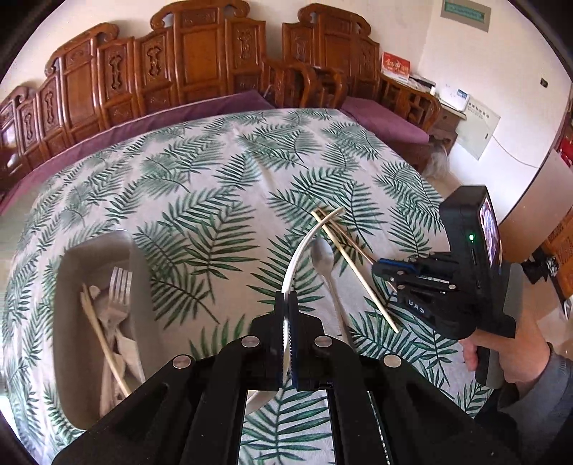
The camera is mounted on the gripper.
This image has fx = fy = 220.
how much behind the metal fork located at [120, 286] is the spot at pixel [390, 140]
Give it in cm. ~64.5 cm
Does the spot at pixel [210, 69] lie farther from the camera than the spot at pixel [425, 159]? no
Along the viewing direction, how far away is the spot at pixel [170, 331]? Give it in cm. ~19.4 cm
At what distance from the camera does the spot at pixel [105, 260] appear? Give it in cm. ~21.4 cm
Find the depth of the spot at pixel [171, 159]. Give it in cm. ~37.1 cm
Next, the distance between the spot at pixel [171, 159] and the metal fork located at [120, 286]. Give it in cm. ~28.5 cm
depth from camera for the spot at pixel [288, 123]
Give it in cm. ~49.9 cm
